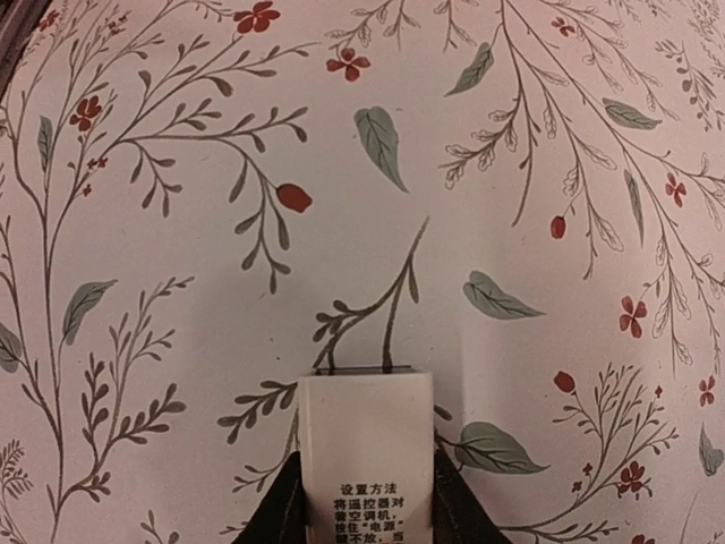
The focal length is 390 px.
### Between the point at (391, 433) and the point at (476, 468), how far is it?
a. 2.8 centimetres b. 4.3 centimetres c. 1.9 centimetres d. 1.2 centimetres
b

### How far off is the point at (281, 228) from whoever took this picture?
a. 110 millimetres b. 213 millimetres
a

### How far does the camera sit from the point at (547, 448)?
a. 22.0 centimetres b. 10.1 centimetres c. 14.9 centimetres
b

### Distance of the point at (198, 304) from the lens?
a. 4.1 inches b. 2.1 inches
a

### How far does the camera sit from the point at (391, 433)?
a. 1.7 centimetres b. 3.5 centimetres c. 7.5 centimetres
c

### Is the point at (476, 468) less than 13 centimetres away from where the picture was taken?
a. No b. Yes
b

